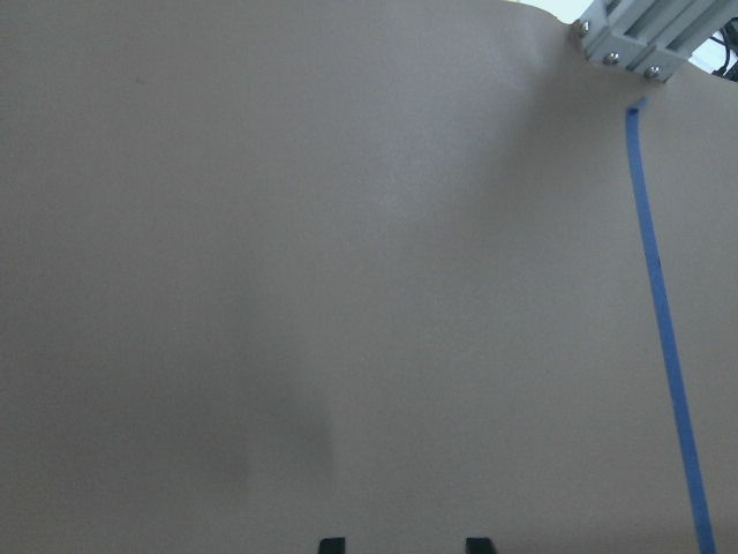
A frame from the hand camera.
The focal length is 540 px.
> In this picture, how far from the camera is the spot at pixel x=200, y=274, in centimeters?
Approximately 22.1 centimeters.
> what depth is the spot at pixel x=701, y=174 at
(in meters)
Around 0.343 meters.
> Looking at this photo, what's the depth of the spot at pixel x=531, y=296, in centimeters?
26.9 centimeters, roughly.
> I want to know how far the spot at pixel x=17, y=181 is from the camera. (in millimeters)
About 211 millimeters.
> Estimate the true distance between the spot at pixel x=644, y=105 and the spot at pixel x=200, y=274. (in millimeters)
About 301 millimeters.
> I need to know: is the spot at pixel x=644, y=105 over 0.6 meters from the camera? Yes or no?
No.
